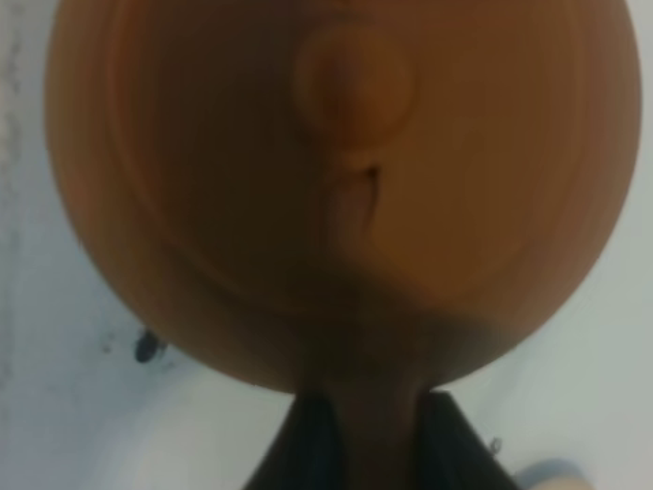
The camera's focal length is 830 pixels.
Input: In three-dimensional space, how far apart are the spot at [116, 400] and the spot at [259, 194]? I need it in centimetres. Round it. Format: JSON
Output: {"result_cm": 10}
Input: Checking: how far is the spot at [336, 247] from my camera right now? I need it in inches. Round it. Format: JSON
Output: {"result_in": 5}
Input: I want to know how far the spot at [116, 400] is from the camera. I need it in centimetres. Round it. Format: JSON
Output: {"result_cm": 21}
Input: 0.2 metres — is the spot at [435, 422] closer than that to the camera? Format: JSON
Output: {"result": true}
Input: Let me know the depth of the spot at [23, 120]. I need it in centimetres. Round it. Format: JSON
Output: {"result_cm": 17}
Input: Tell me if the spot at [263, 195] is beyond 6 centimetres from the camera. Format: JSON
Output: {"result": true}
